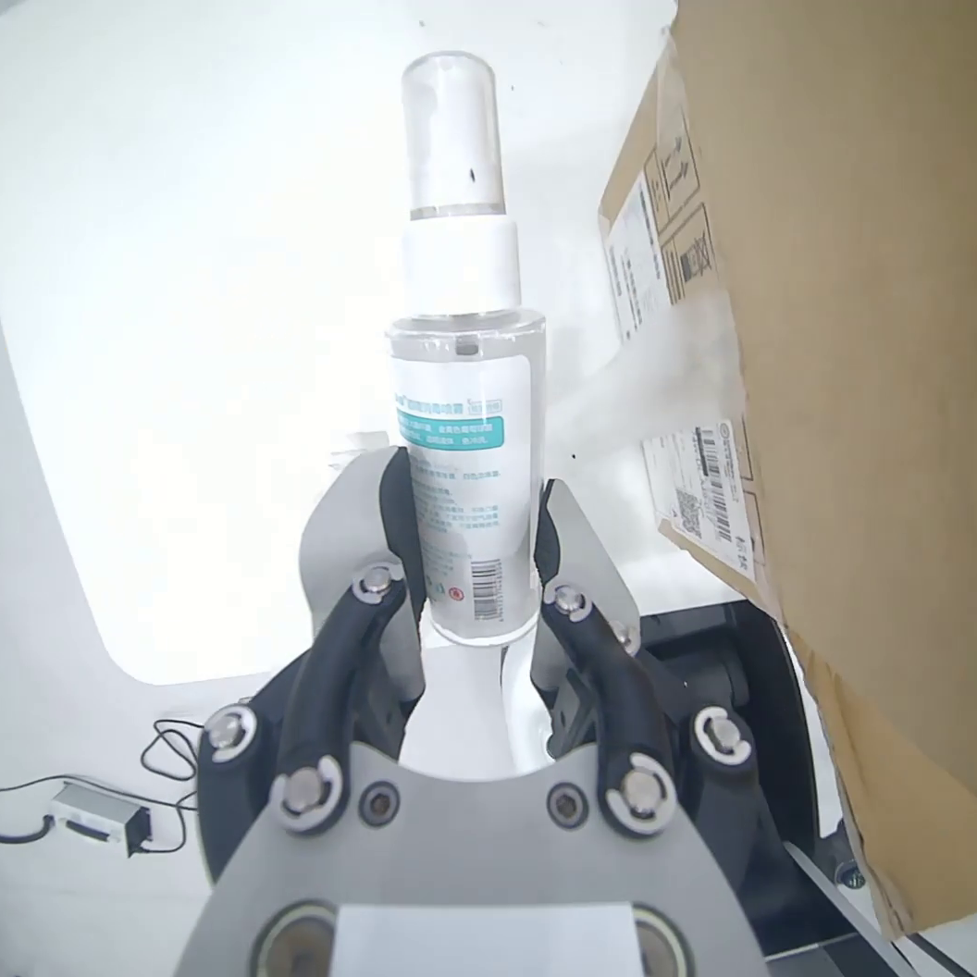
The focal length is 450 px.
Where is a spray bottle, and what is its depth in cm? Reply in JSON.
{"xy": [470, 354], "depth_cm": 9.6}
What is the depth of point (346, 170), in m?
0.308
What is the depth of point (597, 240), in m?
0.305
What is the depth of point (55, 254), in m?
0.330
